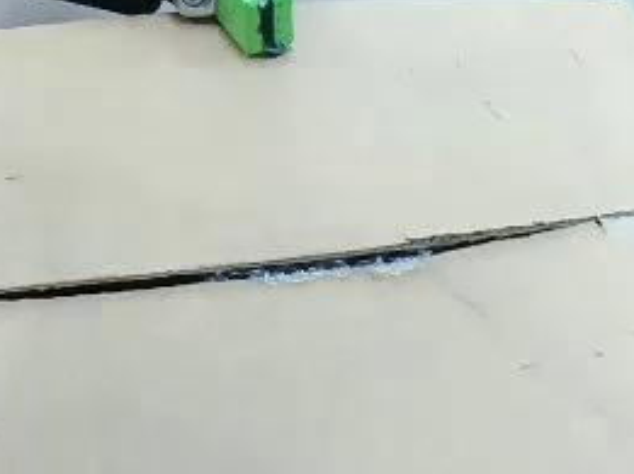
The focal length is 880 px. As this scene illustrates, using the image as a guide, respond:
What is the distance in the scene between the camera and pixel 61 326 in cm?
18.8

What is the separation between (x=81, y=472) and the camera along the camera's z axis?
165 mm

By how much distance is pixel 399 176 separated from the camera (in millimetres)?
252

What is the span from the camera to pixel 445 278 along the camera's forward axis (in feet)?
0.702

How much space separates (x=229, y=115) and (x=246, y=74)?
2.8 cm

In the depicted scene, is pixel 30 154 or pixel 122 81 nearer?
pixel 30 154

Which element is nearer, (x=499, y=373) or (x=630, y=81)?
(x=499, y=373)

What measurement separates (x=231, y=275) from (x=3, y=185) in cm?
7.0

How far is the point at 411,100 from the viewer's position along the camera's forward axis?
27.9 cm

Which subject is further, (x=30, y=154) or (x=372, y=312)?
(x=30, y=154)

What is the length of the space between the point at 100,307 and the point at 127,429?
1.27 inches

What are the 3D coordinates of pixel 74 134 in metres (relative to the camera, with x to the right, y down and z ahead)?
(-0.069, -0.030, 0.245)

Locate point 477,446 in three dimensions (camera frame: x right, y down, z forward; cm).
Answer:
(3.5, 4.3, 18.0)

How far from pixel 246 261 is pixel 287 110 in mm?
74

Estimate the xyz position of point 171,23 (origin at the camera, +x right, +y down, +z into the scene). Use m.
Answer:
(-0.049, -0.076, 0.301)

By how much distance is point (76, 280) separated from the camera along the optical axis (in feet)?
0.657

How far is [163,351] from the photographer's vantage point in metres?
0.189

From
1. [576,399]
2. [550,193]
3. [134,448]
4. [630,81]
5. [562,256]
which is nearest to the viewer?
[134,448]

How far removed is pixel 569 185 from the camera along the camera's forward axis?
0.822 ft

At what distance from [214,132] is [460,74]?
9.1cm

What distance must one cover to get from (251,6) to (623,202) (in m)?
0.131

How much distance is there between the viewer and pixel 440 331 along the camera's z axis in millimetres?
202

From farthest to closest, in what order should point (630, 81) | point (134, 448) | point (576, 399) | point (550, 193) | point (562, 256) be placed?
1. point (630, 81)
2. point (550, 193)
3. point (562, 256)
4. point (576, 399)
5. point (134, 448)
